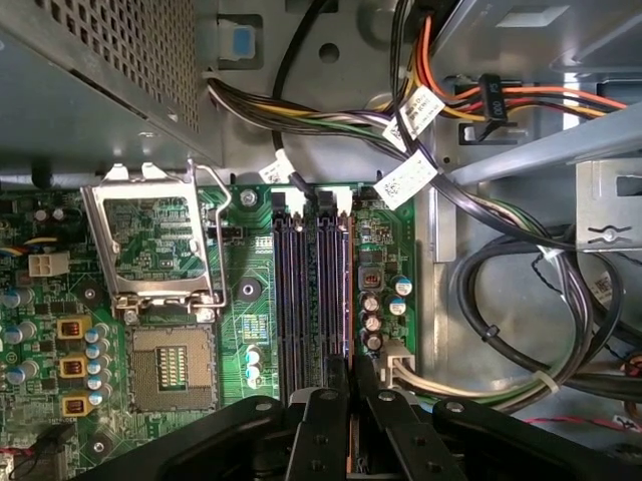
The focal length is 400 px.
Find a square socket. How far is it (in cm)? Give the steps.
Position in the image: (173, 364)
Edge pixels: (128, 369), (215, 369)
Size in pixels = 215 - 128 = 87 px
Actual size: about 4.1 cm
Distance = focal length * actual size / size in pixels = 400 * 4.1 / 87 = 18.9 cm
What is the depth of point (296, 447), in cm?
8.4
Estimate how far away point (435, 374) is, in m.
0.205
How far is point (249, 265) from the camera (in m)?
0.188
